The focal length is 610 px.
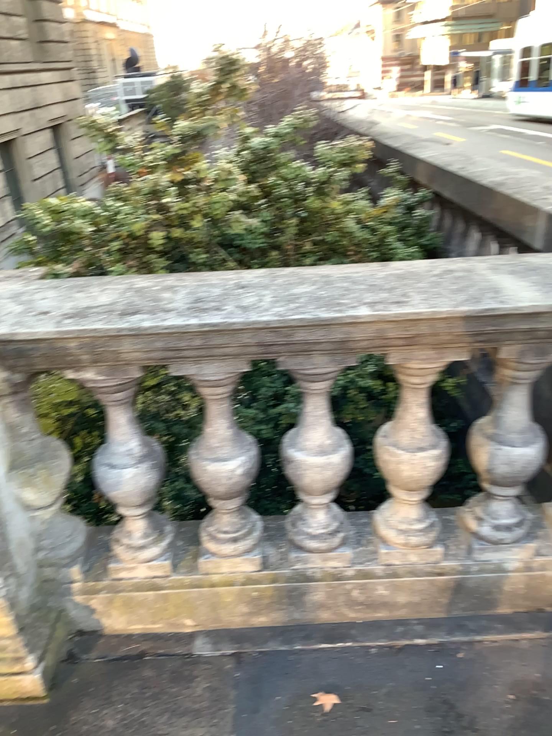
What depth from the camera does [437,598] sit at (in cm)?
185

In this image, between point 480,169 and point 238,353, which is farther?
point 480,169

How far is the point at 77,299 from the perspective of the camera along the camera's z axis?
1458mm

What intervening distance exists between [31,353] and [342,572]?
3.54 ft

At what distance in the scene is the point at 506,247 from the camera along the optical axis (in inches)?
118

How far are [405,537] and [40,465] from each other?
1071mm

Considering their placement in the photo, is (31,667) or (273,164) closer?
(31,667)

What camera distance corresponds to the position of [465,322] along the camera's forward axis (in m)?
1.35

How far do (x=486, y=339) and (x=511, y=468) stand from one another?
0.48 m

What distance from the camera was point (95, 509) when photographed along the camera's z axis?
220cm

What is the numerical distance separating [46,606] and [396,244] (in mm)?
2308

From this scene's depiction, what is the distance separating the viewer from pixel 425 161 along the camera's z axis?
139 inches

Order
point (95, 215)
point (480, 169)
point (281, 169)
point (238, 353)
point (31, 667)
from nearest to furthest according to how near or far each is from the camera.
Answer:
1. point (238, 353)
2. point (31, 667)
3. point (95, 215)
4. point (281, 169)
5. point (480, 169)

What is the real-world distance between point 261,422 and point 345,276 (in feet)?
4.07

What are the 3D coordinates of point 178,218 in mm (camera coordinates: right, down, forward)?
(-351, -514, 2213)

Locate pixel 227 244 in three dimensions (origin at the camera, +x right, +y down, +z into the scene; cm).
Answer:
(-19, -47, 249)

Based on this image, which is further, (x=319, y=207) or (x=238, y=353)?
(x=319, y=207)

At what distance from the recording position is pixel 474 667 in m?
1.72

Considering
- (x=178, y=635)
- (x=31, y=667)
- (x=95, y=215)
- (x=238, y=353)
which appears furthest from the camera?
(x=95, y=215)

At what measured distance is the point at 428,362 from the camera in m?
1.51

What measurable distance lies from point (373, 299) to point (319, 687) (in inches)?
43.1

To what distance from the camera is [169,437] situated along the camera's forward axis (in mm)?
2600

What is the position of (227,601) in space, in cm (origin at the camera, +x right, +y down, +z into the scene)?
(-14, 73, 185)
